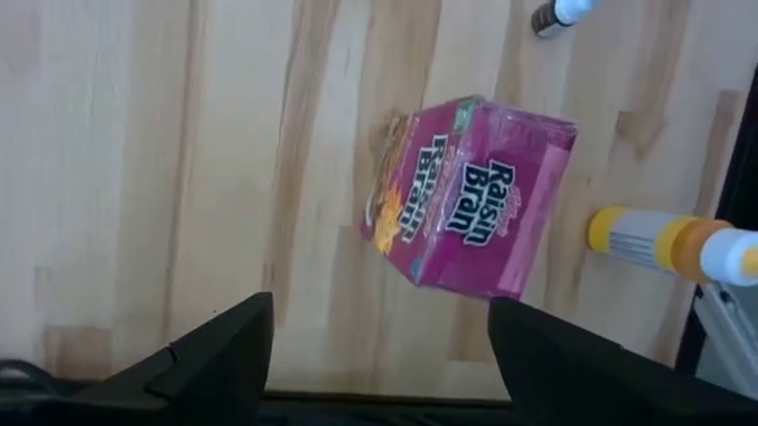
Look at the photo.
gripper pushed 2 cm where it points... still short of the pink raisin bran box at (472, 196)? Yes.
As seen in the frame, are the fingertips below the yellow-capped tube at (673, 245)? Yes.
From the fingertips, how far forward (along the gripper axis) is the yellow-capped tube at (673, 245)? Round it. About 12 cm, forward only.
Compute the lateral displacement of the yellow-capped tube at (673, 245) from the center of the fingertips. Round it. Roughly 17 cm to the right for the yellow-capped tube at (673, 245).
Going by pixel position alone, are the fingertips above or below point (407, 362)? The fingertips appear above point (407, 362) in the photo.
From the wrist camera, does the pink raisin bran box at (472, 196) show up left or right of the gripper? right
